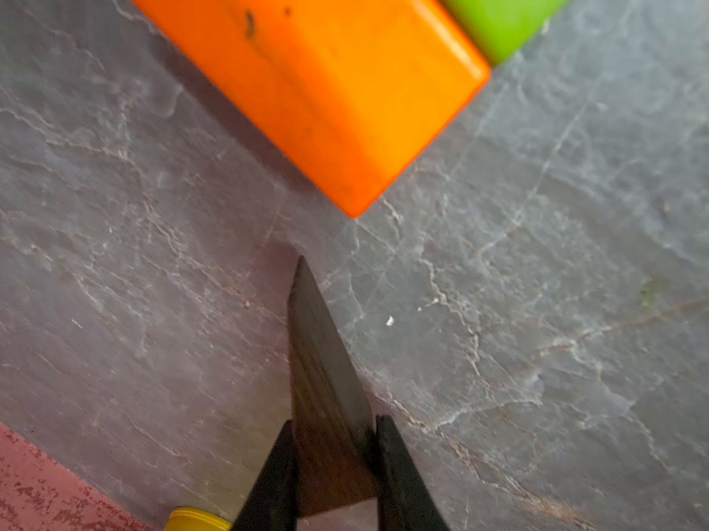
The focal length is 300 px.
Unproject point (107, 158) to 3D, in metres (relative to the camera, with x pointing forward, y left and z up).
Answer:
(0.095, 0.083, 0.034)

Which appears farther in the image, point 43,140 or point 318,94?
point 43,140

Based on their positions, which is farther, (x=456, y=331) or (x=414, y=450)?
(x=414, y=450)

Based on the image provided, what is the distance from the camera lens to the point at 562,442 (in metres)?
0.111

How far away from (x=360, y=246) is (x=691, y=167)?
0.074 m

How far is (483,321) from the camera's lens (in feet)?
0.311

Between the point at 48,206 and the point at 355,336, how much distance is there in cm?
13.1

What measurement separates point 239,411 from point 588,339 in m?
0.147

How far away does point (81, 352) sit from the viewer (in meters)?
0.157

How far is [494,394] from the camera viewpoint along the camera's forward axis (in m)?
0.107

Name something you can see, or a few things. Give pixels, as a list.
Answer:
- dark wedge (319, 359)

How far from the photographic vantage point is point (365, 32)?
0.042 m

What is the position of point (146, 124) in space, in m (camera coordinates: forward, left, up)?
(0.087, 0.063, 0.040)

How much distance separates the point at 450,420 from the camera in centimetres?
11.8

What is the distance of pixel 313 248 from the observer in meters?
0.095

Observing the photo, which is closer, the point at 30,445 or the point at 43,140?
the point at 43,140

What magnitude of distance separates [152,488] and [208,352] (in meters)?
0.187

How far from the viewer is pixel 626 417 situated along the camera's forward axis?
0.328 ft
